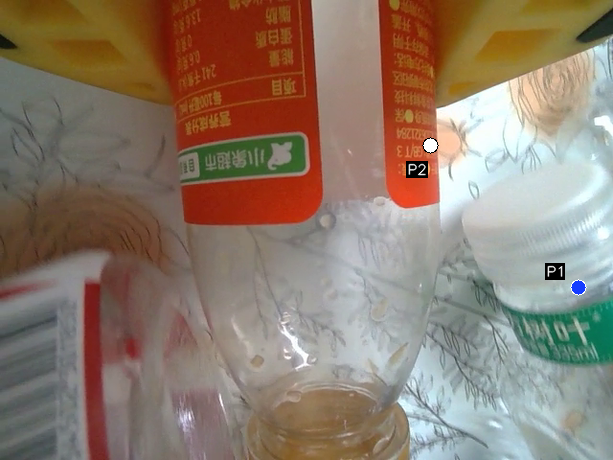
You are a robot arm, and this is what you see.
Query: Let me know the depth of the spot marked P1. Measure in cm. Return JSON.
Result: {"result_cm": 9.6}
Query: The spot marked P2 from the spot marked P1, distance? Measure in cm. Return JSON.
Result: {"result_cm": 6.2}
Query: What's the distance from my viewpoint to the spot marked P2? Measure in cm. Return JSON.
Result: {"result_cm": 7.1}
